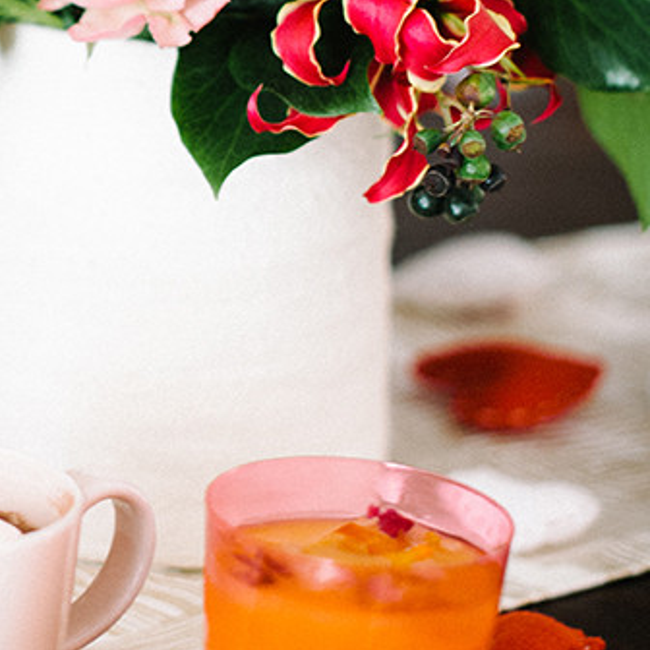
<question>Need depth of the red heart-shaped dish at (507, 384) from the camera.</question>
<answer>112.7 cm</answer>
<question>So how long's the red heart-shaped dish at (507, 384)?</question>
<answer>7.3 cm</answer>
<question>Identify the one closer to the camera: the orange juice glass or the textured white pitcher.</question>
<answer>the orange juice glass</answer>
